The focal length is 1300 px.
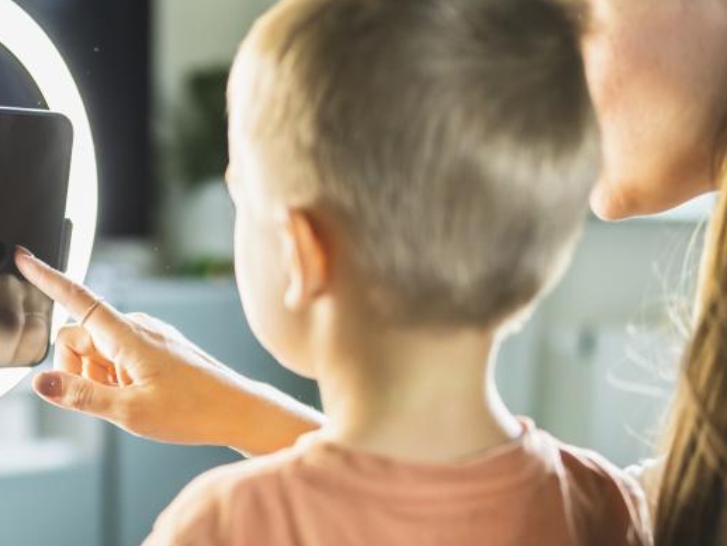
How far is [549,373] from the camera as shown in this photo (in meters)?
2.67

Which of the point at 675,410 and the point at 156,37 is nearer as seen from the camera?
the point at 675,410

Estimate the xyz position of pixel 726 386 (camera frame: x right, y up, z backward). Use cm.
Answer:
(20, -6, -77)

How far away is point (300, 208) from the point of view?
65 cm

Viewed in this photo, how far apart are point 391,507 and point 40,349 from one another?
0.95ft

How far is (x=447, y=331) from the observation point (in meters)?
0.67

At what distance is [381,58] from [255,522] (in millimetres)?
228

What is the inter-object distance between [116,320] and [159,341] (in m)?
0.05

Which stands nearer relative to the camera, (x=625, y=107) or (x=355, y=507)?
(x=355, y=507)

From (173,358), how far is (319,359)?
26cm

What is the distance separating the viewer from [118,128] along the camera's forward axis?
8.96ft

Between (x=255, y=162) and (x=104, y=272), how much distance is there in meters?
1.70

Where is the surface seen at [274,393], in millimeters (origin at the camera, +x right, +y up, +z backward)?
(-67, -90, -976)

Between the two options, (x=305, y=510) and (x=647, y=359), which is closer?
(x=305, y=510)

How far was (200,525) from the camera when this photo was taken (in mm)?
610

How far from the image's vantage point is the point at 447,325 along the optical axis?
26.2 inches

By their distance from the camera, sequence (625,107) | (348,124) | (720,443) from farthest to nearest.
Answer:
(625,107) > (720,443) > (348,124)

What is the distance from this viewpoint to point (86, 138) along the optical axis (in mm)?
870

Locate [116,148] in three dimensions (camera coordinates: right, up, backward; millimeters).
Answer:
(-523, 264, -2724)

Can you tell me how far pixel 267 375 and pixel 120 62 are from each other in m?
0.75

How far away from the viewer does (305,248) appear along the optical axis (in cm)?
64

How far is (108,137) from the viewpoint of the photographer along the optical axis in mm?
2702

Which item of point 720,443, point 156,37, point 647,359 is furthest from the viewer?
point 156,37
